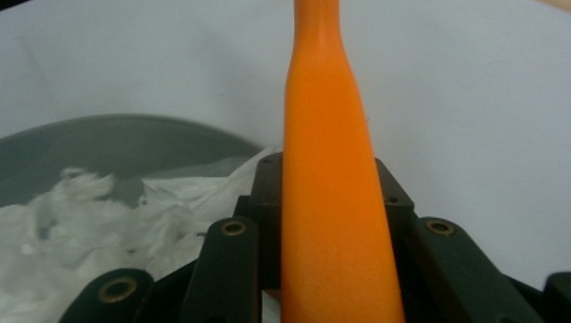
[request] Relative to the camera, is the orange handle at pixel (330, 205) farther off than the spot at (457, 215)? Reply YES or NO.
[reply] NO.
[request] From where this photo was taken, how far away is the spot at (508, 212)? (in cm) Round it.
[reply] ~14 centimeters.
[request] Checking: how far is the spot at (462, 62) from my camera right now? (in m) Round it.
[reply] ~0.19 meters.
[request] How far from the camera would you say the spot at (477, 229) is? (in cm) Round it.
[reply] ~13 centimeters.
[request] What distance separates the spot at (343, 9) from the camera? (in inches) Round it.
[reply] ~9 inches.
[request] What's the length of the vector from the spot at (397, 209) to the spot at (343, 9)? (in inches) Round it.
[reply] ~7 inches.
